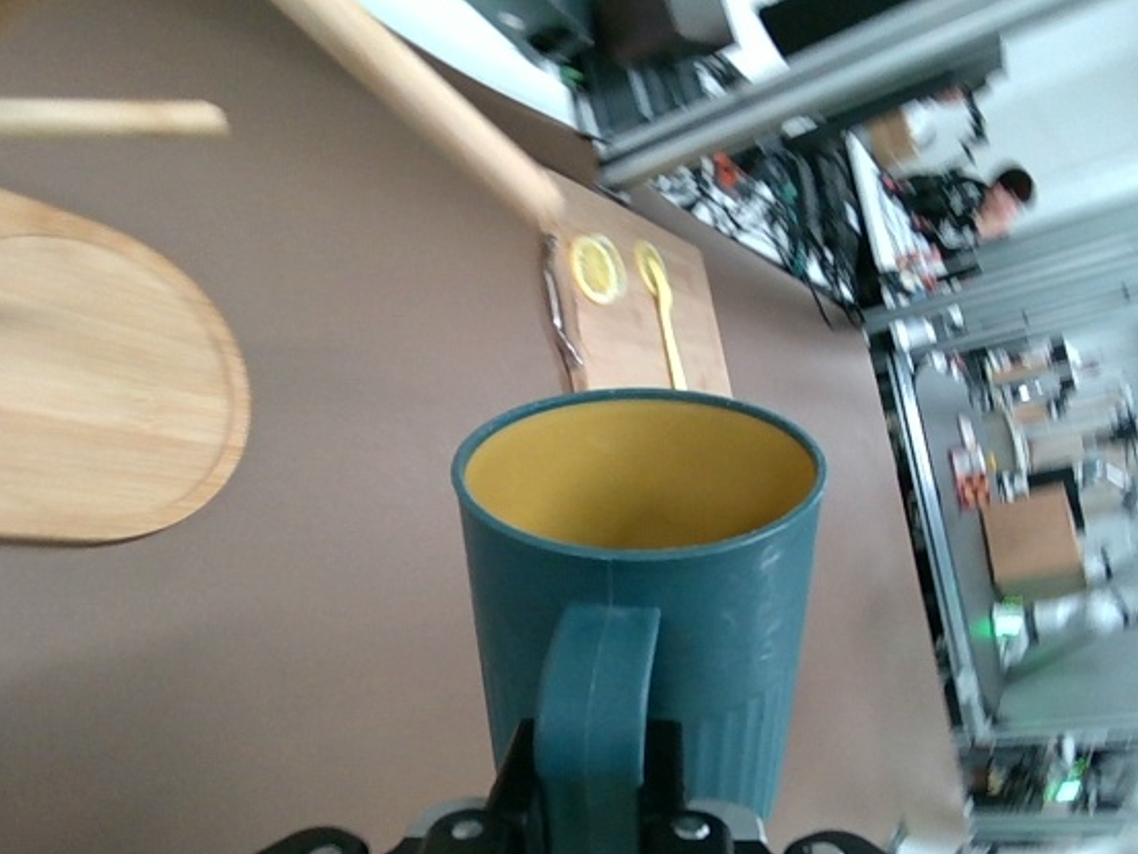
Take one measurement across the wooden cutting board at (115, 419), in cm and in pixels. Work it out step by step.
Actual size ≈ 13.6 cm
Endpoints: (115, 231), (115, 540)
Size in the image = 540 − 231 = 309 px
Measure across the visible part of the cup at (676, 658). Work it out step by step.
Actual size ≈ 6.8 cm
Endpoints: (484, 687), (799, 640)
Size in the image = √((799 − 484)² + (687 − 640)²) = 318 px
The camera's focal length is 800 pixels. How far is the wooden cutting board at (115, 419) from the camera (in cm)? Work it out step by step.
Distance = focal length × actual size ÷ size in the image = 800 × 13.6 ÷ 309 = 35.2 cm
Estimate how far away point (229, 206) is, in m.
0.407
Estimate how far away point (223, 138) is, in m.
0.411
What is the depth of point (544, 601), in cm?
14.8
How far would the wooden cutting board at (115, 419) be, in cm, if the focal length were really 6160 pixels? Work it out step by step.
Distance = focal length × actual size ÷ size in the image = 6160 × 13.6 ÷ 309 = 271.1 cm
